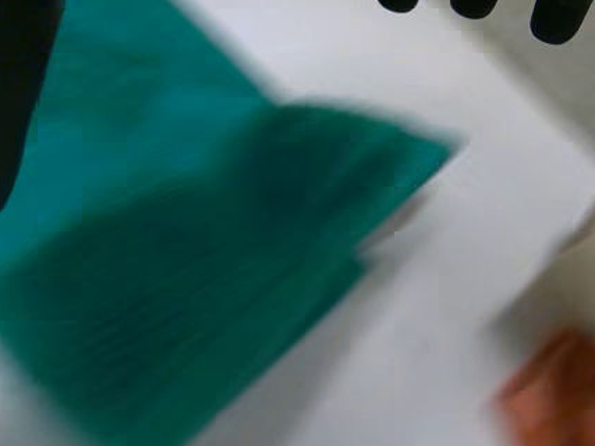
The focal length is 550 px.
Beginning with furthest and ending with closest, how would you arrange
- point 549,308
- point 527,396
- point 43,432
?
point 549,308 > point 527,396 > point 43,432

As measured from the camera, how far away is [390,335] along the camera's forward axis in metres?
0.243

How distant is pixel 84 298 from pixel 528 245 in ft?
0.881

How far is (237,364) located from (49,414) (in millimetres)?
64

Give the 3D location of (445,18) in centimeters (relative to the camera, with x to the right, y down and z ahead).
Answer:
(14.8, -20.4, 54.0)

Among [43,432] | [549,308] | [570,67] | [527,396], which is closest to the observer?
[43,432]

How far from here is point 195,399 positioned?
184 millimetres

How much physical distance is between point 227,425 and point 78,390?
1.93 inches

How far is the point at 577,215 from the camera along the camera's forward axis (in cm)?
40.3

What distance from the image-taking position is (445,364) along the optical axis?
0.816ft

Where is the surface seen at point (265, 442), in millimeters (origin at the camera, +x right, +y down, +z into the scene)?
(-11, 74, 187)

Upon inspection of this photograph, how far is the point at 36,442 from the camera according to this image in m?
0.155

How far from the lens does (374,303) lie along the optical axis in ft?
0.818

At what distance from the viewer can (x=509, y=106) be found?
49.4 centimetres

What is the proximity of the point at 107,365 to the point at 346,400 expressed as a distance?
0.089 m

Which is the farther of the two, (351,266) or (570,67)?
(570,67)

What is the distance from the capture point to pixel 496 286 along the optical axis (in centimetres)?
30.2

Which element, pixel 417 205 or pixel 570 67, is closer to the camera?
pixel 417 205

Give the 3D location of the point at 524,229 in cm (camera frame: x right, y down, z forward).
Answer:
(14.7, 0.4, 35.4)

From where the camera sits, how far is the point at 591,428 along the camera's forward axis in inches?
8.90

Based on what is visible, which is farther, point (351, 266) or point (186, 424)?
point (351, 266)

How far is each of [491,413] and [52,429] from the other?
0.591 ft

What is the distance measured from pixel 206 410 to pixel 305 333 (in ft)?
0.175
